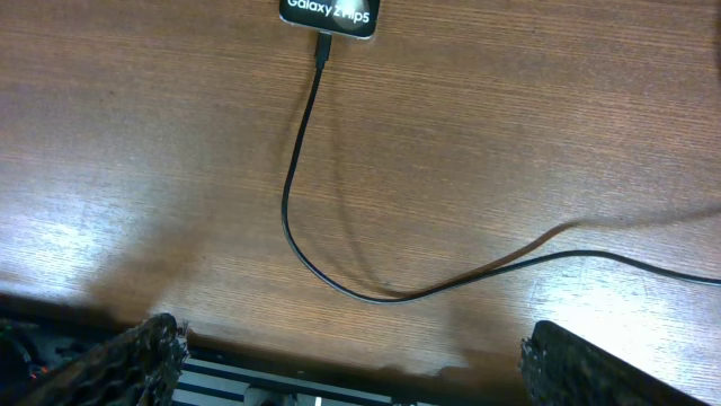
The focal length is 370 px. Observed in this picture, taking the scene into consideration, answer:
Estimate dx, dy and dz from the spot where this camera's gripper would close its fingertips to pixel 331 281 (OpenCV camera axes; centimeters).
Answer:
(-2.2, 3.3, 21.7)

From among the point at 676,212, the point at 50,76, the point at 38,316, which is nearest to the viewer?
the point at 676,212

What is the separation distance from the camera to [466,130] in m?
0.280

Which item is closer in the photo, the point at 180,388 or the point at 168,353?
the point at 168,353

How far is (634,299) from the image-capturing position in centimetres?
28.6

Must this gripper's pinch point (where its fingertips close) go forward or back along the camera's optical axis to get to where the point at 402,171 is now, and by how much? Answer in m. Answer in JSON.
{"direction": "forward", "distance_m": 0.196}

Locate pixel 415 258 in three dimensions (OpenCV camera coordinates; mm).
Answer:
(47, 47, 301)

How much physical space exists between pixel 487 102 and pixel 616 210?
0.424 ft

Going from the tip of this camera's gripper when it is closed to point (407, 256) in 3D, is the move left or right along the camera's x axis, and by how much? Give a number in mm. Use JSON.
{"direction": "right", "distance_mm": 41}

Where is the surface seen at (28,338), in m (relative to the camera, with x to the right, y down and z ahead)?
(-0.293, 0.122, 0.324)

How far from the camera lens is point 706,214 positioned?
27.0cm

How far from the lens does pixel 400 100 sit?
28.3cm

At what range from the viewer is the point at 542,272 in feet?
0.955

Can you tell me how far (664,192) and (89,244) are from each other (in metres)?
0.483

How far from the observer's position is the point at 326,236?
1.007 ft

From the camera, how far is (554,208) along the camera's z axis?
0.282 meters

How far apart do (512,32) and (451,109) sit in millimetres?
69

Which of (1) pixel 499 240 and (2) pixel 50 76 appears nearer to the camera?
(1) pixel 499 240

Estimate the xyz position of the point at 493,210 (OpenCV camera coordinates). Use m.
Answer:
(0.108, 0.007, 0.288)

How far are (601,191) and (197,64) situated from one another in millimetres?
333

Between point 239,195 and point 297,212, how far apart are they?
0.172 ft

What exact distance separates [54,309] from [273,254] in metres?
0.232

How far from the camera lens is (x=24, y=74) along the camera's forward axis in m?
0.316

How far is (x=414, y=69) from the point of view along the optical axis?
278mm

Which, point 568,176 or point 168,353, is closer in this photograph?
point 168,353

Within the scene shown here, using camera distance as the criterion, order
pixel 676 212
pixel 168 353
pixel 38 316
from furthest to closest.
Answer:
pixel 38 316
pixel 676 212
pixel 168 353

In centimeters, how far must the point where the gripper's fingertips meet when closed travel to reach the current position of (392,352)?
24.5
